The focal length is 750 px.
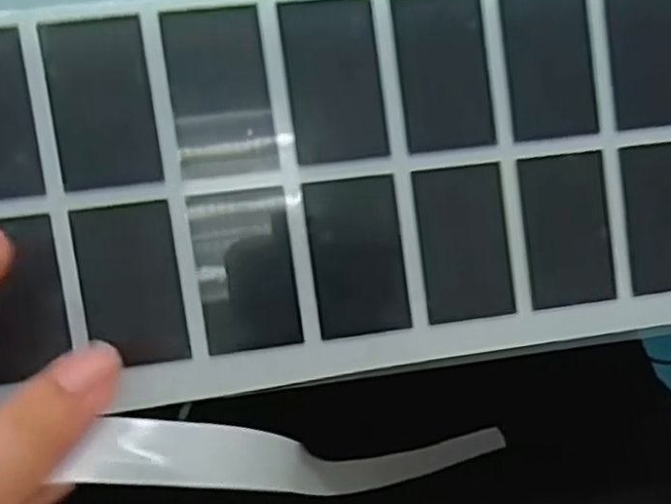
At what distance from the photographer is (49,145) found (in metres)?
0.192

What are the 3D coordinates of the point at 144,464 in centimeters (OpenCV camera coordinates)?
(-4.1, 4.6, 16.0)

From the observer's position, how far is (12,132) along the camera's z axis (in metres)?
0.191

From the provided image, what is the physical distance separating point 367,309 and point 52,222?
0.081 metres

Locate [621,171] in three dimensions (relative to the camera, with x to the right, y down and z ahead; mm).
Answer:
(78, -21, 205)

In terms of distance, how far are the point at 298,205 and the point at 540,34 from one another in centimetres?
8.0

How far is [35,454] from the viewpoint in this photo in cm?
15.2

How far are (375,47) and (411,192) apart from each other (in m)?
0.038

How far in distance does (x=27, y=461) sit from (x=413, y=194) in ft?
0.368

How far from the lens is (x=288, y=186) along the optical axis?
0.641 feet

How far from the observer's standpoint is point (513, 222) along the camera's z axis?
7.96 inches

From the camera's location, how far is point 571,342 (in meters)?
0.201

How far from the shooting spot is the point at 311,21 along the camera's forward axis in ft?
0.654

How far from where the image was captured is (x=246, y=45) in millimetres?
198

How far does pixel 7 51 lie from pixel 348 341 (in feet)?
0.355

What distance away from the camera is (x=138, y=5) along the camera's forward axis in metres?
0.195

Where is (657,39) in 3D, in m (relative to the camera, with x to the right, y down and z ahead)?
(0.088, -0.057, 0.209)

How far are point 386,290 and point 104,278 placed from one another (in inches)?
2.81
